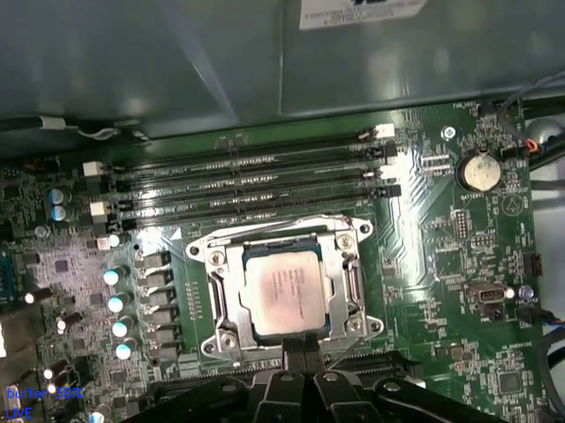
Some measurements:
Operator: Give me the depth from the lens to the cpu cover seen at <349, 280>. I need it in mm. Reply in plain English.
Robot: The photo places the cpu cover seen at <349, 280> at a depth of 189 mm.
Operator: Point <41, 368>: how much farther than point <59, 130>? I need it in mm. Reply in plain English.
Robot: The depth offset of point <41, 368> relative to point <59, 130> is 41 mm.
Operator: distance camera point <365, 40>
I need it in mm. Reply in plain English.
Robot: In this image, the depth of point <365, 40> is roughly 100 mm.
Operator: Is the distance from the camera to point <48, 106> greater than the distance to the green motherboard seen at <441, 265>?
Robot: no
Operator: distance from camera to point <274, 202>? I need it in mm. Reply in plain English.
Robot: In camera coordinates, point <274, 202> has a depth of 190 mm.
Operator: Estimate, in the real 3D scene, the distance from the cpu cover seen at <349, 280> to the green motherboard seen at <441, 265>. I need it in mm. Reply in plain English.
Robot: The actual distance between the cpu cover seen at <349, 280> and the green motherboard seen at <441, 265> is close to 54 mm.
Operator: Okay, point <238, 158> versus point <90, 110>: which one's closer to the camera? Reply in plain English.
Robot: Of point <238, 158> and point <90, 110>, the lower depth value goes to point <90, 110>.
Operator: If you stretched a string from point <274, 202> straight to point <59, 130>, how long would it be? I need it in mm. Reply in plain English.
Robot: A string stretched from point <274, 202> to point <59, 130> would measure 106 mm.
